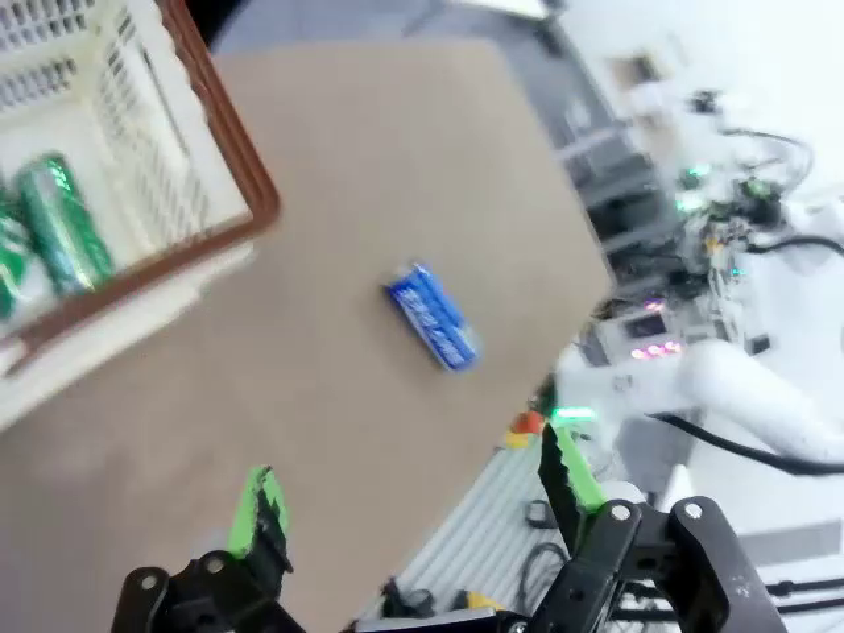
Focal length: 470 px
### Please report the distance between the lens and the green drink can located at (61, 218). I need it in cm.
Roughly 27.6 cm.

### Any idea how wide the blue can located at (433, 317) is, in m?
Roughly 0.054 m.

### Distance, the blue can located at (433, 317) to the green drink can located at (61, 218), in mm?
Roughly 398 mm.

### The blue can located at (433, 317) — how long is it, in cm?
Roughly 13.4 cm.

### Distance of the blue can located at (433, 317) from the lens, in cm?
Roughly 54.7 cm.

